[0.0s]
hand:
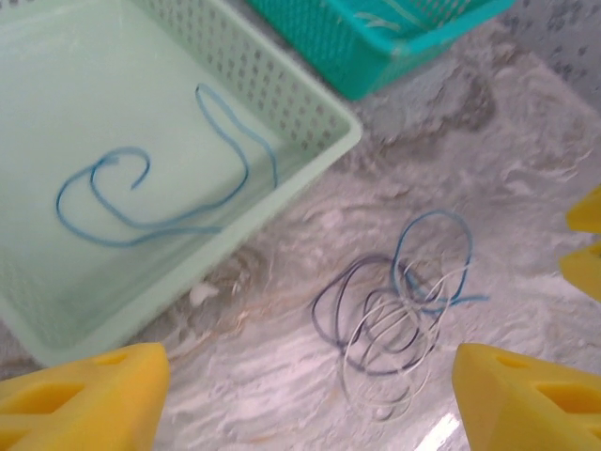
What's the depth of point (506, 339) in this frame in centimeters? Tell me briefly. The depth is 33.1 cm.
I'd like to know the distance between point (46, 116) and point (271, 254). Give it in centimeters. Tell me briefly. They're about 23.0 cm apart.
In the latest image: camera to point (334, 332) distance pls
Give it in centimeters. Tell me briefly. 29.9 cm or so.
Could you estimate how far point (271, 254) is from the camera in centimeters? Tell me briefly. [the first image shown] Estimated at 31.5 cm.
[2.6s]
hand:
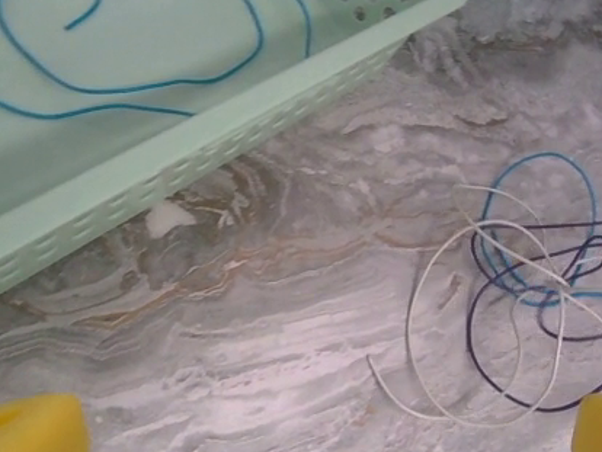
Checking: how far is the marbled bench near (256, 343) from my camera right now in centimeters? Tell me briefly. About 25.5 cm from the camera.
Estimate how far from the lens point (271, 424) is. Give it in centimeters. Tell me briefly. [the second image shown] Maybe 24.4 cm.
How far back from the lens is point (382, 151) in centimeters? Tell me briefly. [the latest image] It's roughly 31.7 cm from the lens.
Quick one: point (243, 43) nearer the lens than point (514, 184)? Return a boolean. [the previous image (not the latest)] True
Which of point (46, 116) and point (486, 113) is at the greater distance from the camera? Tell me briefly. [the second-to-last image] Point (486, 113) is the farther one.
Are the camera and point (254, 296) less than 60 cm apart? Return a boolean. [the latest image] True
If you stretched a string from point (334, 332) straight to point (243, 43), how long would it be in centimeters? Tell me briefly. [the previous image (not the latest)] Estimated: 25.6 cm.
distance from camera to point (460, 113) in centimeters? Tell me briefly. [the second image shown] It's 34.7 cm away.
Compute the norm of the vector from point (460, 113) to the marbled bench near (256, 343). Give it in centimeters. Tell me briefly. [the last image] Roughly 19.3 cm.
